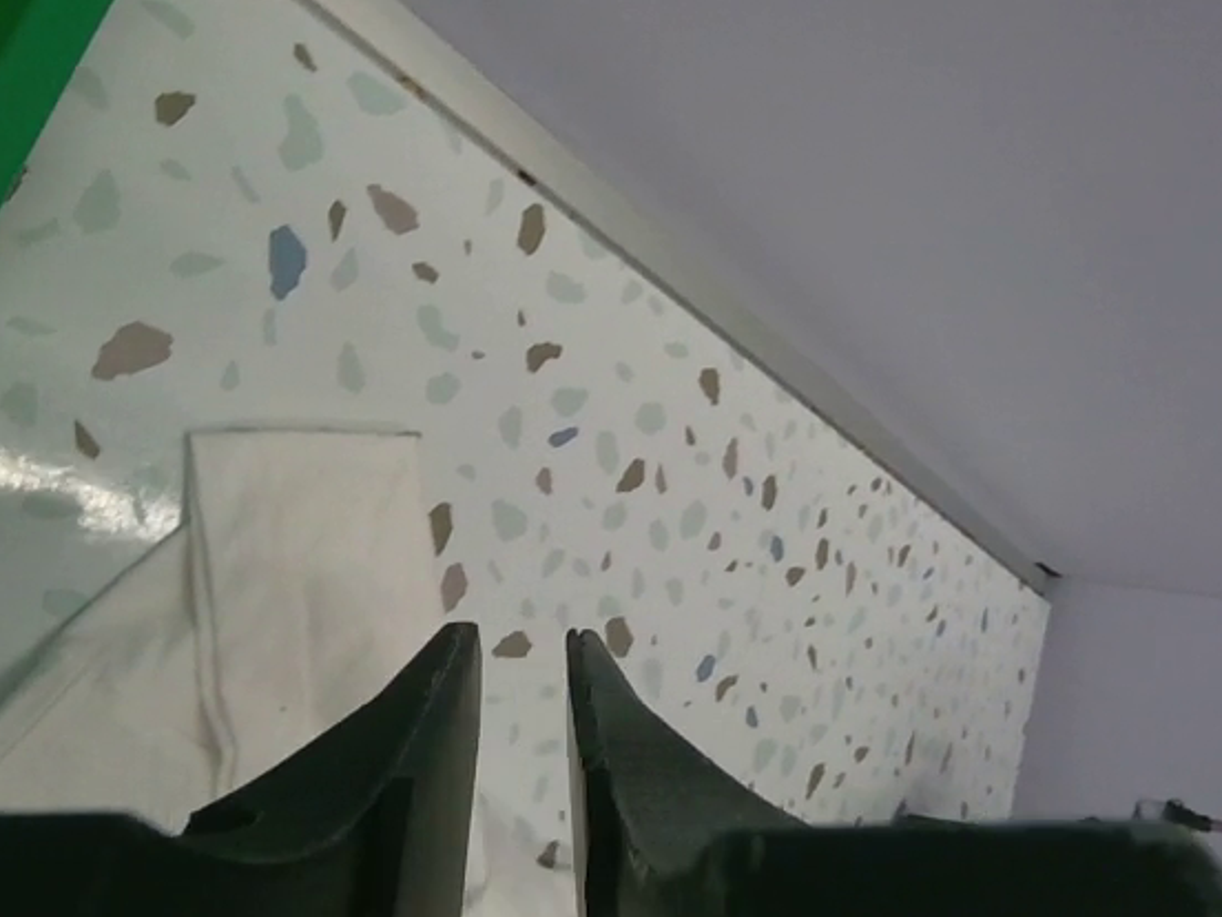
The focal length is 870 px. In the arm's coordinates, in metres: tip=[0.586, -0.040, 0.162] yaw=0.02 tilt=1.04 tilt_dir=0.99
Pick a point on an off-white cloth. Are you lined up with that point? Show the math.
Off-white cloth: at (291, 596)
Spot straight below the gripper: (194, 564)
Error right in the image ≈ 0.031 m
Error up in the image ≈ -0.013 m
Image right, in the arm's axes = (cos(yaw), sin(yaw)) = (cos(0.02), sin(0.02)) = (1.000, 0.020)
Image up, in the arm's axes = (-sin(yaw), cos(yaw)) = (-0.020, 1.000)
Move = error right × image right + error up × image up = 0.031 × (1.000, 0.020) + (-0.013) × (-0.020, 1.000) = (0.031, -0.012) m
New position = tip + move = (0.586, -0.040) + (0.031, -0.012) = (0.617, -0.052) m
Distance to move = √(0.031² + (-0.012)²) = 0.033 m
Lined up (within 0.02 m)? 0.033 ≥ 0.02, so no
